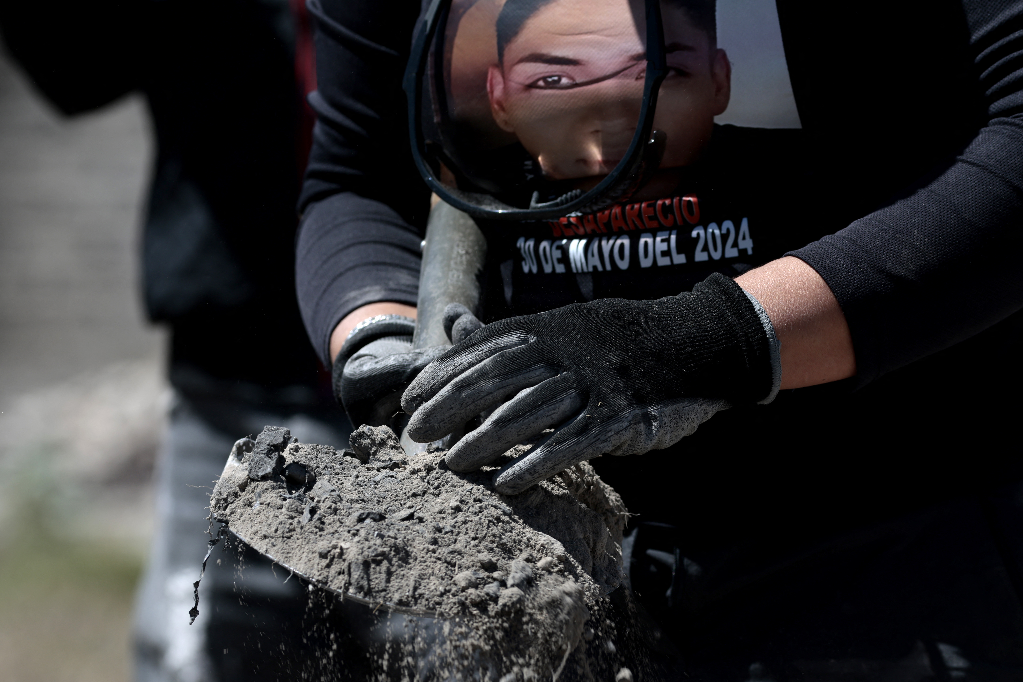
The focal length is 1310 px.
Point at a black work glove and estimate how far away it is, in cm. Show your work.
Position in the image: (597, 378)
Edges: (410, 421), (775, 339)
Apparent size = √((775 − 410)² + (421 − 339)²) = 374 px
Physical size ≈ 22.0 cm
Depth = focal length × physical size ÷ apparent size = 1310 × 22.0 ÷ 374 = 77.1 cm
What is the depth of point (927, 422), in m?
0.841
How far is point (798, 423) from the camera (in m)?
0.852
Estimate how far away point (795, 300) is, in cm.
76.8
